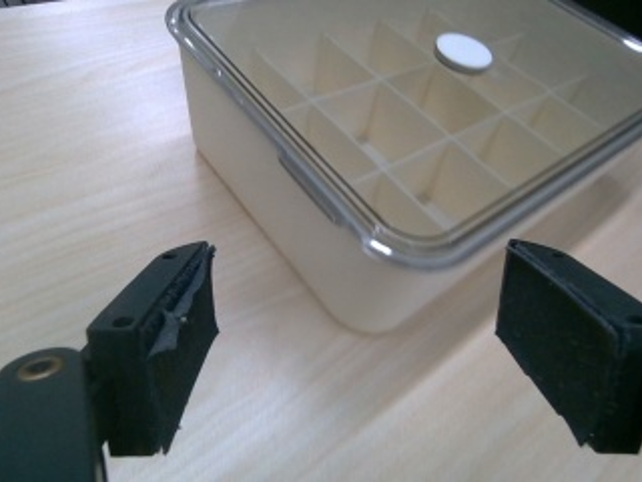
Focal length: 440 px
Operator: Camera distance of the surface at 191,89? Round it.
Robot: 0.24 m
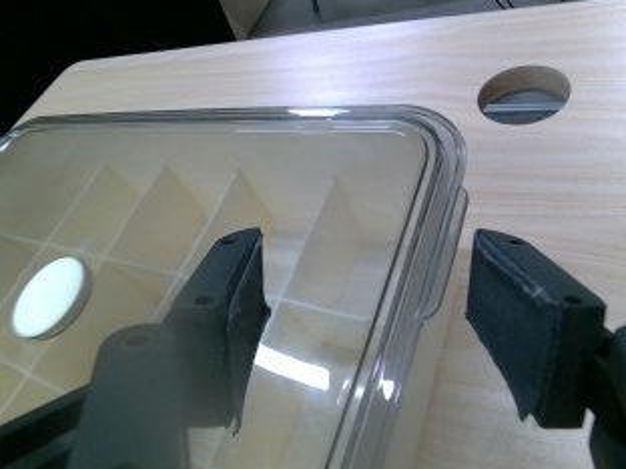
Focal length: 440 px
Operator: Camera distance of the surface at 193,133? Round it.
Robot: 0.22 m
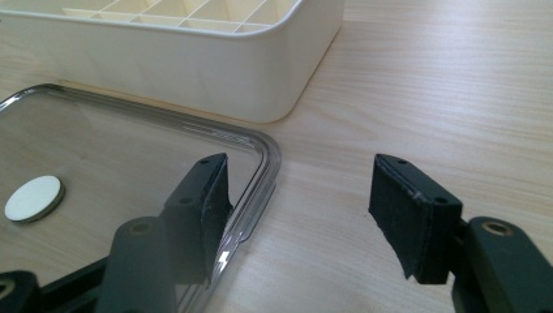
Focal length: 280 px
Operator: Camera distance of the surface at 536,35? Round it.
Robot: 0.25 m
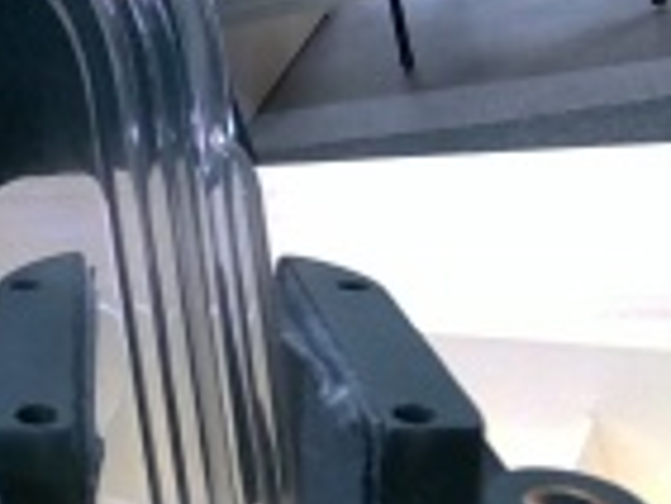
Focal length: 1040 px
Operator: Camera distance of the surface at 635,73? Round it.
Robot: 1.71 m
